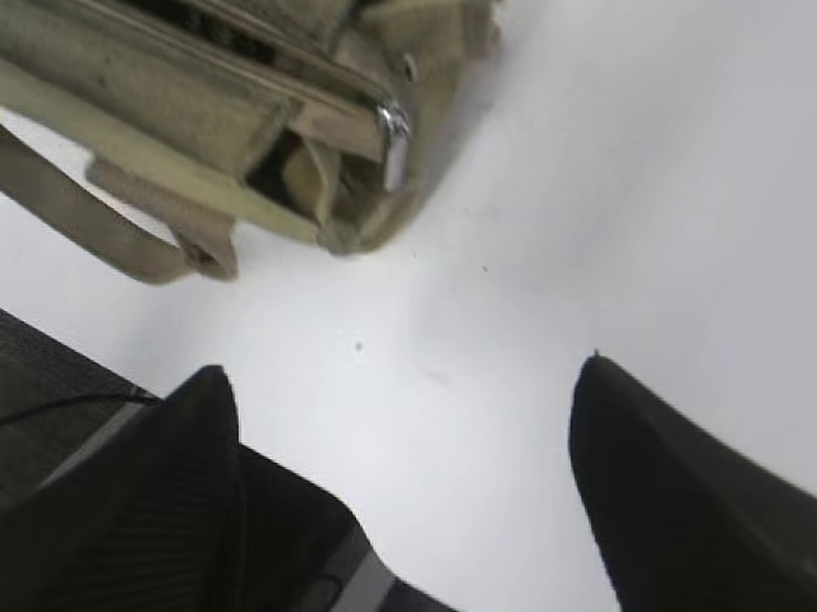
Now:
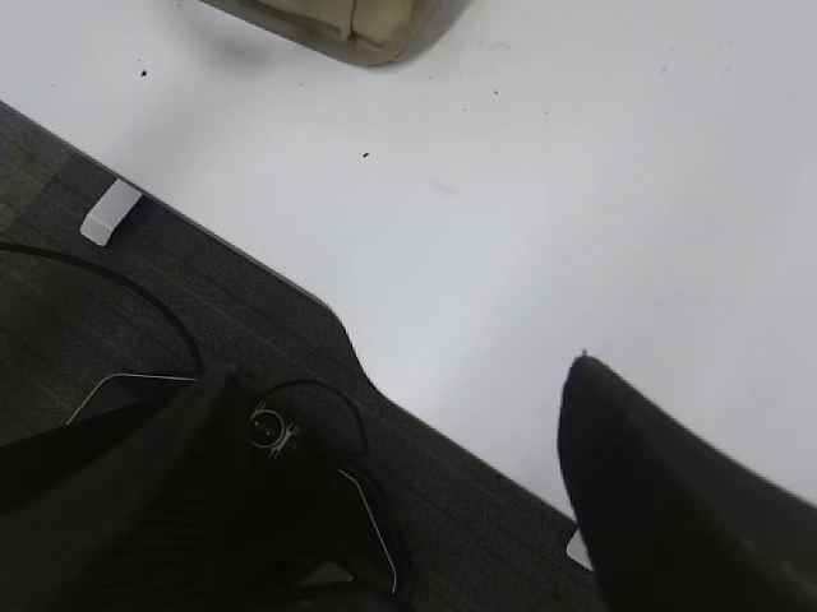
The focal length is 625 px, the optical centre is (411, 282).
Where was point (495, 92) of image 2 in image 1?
[481, 269]
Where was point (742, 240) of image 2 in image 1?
[726, 426]
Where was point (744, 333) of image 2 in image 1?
hidden
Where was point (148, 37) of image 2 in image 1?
hidden
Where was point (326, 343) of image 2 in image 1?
hidden
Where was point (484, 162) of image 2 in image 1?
[474, 351]
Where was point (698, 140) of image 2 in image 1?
[690, 318]
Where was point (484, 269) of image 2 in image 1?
[480, 463]
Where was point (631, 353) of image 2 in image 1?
hidden
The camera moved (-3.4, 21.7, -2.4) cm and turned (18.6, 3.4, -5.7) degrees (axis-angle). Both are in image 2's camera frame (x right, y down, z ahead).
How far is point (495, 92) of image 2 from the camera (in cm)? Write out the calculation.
In image 1: (481, 269)
Lens distortion: small
Without the rotation = (481, 269) rotated by (-18.6, -3.4, 5.7) degrees = (436, 483)
Parallax in y = 483 − 92 = 391 px
Pixels from centre = 483 − 282 = 201 px
Depth = (focal length × move down − pixels from centre × move ahead) / parallax = (625 × 21.7 − 201 × (-2.4)) / 391 = (13562.5 − (-482.4)) / 391 = 14044.9 / 391 = 35.9 cm
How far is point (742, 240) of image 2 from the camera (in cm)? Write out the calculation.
In image 1: (726, 426)
Lens distortion: small
Without the rotation = (726, 426) rotated by (-18.6, -3.4, 5.7) degrees = (695, 692)
Parallax in y = 692 − 240 = 452 px
Pixels from centre = 692 − 282 = 410 px
Depth = (focal length × move down − pixels from centre × move ahead) / parallax = (625 × 21.7 − 410 × (-2.4)) / 452 = (13562.5 − (-984)) / 452 = 14546.5 / 452 = 32.2 cm
